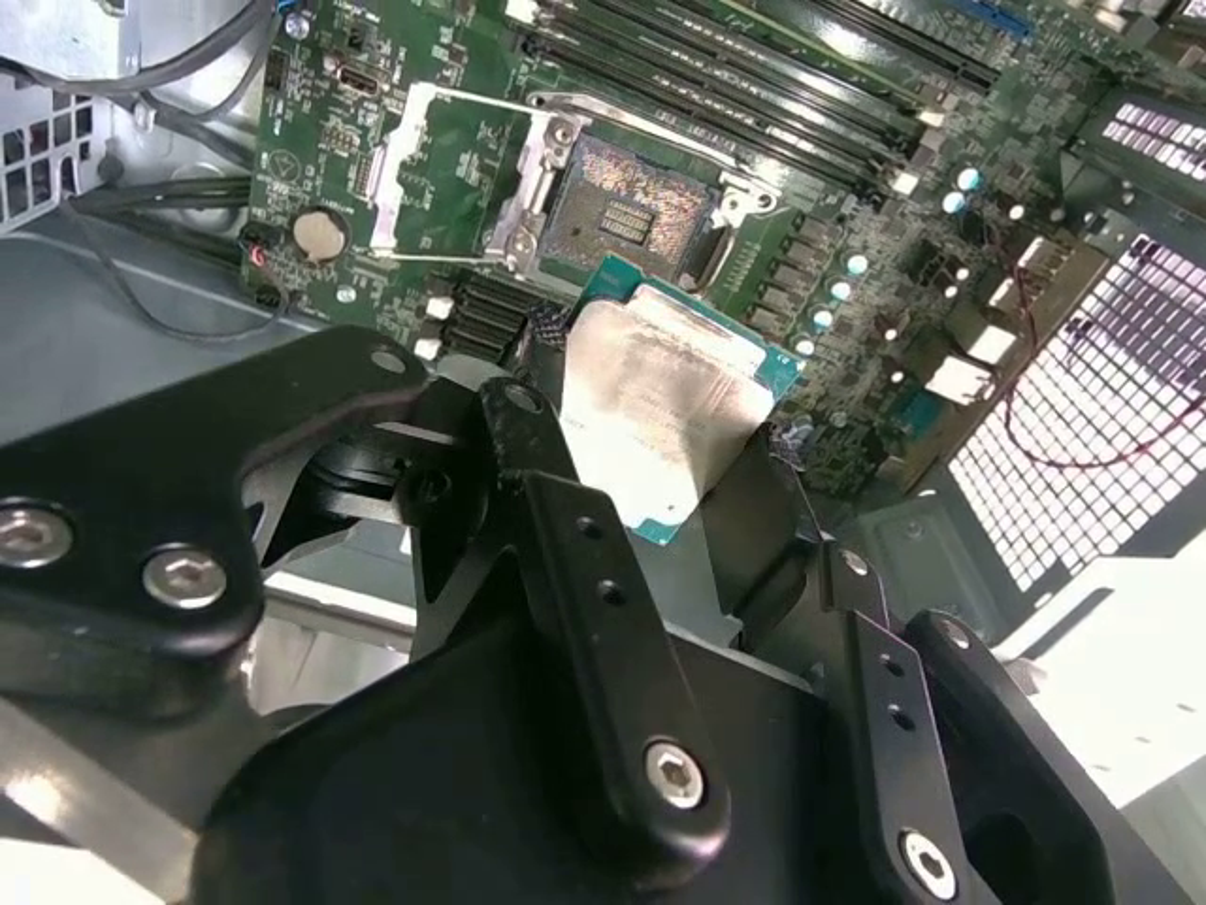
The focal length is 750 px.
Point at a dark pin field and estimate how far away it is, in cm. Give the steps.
Location: (630, 197)
Edges: (558, 196), (694, 251)
Size in pixels = sqrt((694 - 558)**2 + (251 - 196)**2) = 147 px
True size ~ 5.8 cm
Distance from the camera = focal length * true size / size in pixels = 750 * 5.8 / 147 = 29.6 cm
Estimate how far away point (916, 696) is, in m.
0.089
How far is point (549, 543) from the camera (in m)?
0.081
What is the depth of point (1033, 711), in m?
0.100
